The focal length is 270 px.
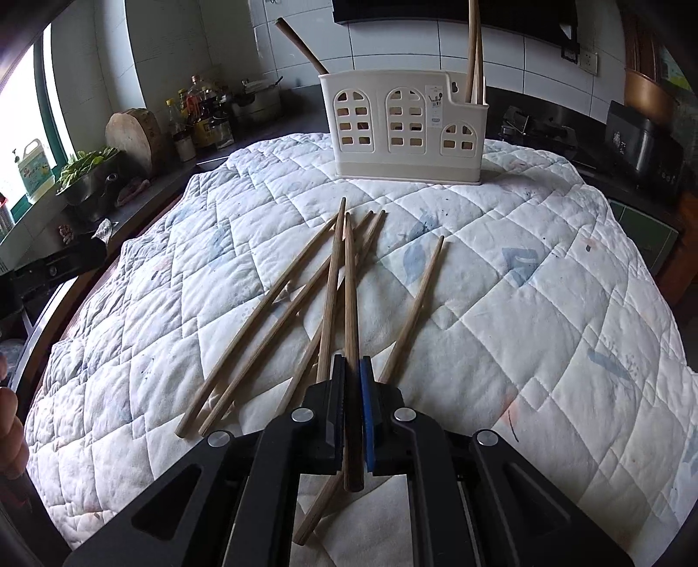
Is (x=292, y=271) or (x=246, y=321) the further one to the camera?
(x=292, y=271)

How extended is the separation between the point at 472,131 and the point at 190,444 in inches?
15.35

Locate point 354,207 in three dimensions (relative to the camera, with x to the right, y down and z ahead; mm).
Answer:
(7, -96, 277)

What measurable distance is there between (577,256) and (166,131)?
119.1cm

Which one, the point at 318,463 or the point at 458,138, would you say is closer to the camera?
the point at 318,463

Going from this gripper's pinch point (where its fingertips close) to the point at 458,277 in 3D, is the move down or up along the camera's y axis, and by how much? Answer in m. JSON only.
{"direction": "up", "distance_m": 0.052}

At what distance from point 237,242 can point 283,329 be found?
13.6cm

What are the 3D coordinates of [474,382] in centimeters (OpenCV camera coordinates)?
(7.4, 5.0, 14.0)

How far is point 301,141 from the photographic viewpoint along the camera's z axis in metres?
0.50

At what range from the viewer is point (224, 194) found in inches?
14.33

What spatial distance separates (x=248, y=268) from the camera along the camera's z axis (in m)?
0.23

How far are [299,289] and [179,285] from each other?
136 millimetres

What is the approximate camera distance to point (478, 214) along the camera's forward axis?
0.815ft

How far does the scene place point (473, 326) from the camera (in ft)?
0.54

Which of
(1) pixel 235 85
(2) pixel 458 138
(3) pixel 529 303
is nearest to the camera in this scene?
(3) pixel 529 303

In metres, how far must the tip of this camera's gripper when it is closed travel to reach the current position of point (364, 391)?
0.03

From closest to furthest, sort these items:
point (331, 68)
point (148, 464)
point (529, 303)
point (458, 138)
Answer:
point (148, 464) < point (529, 303) < point (458, 138) < point (331, 68)

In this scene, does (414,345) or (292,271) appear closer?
(414,345)

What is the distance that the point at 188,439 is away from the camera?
0.13 m

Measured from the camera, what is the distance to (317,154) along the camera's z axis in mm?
409

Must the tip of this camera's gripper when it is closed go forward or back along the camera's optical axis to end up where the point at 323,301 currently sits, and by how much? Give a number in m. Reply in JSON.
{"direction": "forward", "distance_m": 0.064}

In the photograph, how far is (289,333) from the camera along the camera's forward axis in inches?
7.00

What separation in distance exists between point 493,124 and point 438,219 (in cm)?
71.7

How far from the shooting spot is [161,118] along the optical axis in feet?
2.14

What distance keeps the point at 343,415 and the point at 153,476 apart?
150 mm

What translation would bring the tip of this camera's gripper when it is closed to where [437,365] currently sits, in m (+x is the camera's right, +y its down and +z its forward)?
(0.052, 0.004, 0.021)

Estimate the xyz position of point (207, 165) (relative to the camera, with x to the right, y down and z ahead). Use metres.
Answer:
(-0.416, -0.390, 0.649)
